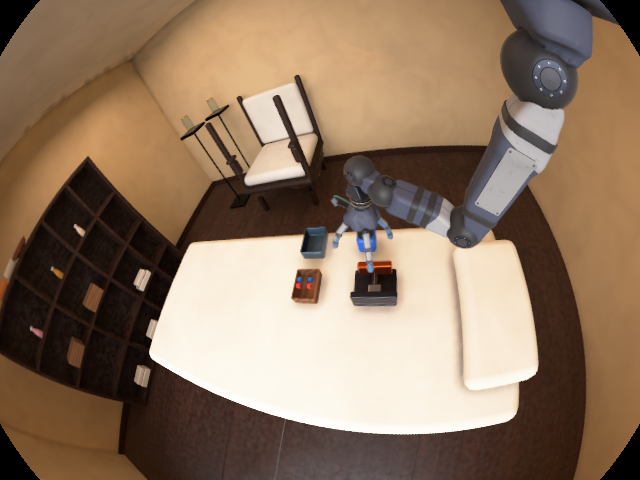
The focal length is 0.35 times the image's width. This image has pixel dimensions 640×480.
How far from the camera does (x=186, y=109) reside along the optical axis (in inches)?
92.57

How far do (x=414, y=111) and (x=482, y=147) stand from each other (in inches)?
42.08

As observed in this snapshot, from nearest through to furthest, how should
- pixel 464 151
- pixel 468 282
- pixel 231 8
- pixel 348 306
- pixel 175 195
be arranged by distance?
pixel 468 282
pixel 348 306
pixel 231 8
pixel 464 151
pixel 175 195

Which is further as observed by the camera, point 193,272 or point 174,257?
point 174,257

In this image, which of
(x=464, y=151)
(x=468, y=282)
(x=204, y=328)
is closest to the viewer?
(x=468, y=282)

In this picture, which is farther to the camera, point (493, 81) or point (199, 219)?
point (199, 219)

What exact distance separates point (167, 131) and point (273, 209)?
2.120 meters

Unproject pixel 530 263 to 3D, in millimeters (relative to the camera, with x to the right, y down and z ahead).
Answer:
(1844, 206, 1321)

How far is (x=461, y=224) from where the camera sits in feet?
1.211

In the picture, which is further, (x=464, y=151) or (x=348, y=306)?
(x=464, y=151)

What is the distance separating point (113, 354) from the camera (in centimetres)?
141.8

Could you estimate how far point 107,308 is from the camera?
58.58 inches

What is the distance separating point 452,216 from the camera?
1.282 feet

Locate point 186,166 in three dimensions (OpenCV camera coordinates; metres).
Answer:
(-2.102, -1.158, 2.937)

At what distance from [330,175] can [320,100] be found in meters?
0.949

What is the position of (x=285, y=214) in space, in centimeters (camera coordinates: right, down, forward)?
(-39.7, -29.3, 252.7)

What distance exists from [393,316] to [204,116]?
3.213 metres

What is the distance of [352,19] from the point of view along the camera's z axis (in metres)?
1.370

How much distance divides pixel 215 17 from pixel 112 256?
280.7 cm

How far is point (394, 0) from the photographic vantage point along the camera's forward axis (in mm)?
1109

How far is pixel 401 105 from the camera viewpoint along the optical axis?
2082 mm

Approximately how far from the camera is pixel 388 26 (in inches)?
53.75

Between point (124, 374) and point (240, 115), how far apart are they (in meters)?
3.472
